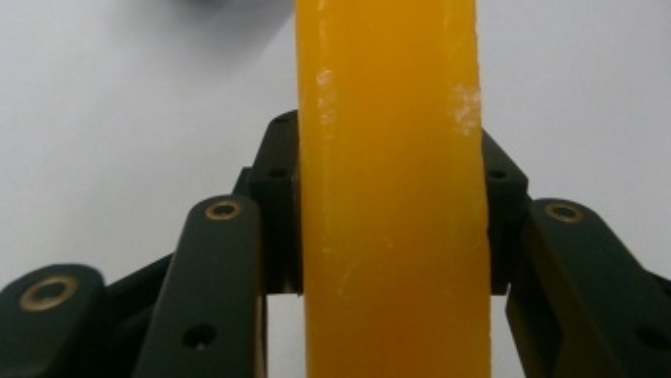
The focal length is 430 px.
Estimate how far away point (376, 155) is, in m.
0.076
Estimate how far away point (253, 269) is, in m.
0.062
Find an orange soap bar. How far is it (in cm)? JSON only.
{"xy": [396, 249], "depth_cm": 7.5}
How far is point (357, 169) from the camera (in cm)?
7.6
